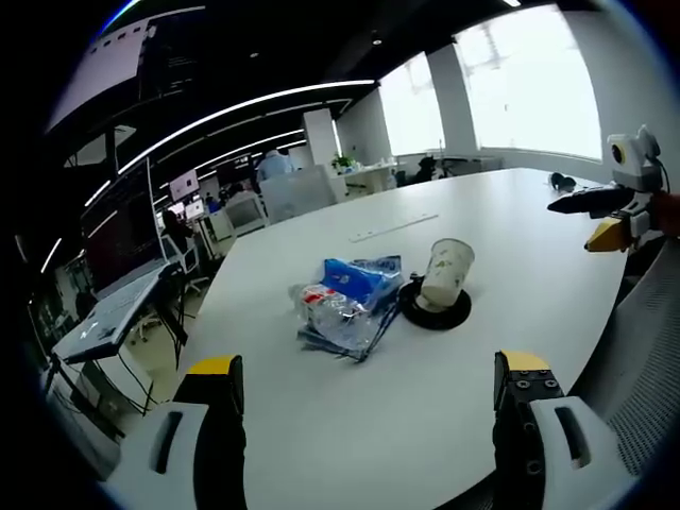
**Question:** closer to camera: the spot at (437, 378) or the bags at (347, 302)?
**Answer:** spot at (437, 378)

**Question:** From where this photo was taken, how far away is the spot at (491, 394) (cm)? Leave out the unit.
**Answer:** 17.0

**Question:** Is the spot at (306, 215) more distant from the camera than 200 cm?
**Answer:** No

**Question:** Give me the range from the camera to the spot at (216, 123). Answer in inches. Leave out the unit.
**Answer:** 137.4

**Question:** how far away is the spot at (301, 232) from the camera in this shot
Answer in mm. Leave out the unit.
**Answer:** 824

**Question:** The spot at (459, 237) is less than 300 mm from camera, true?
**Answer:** No

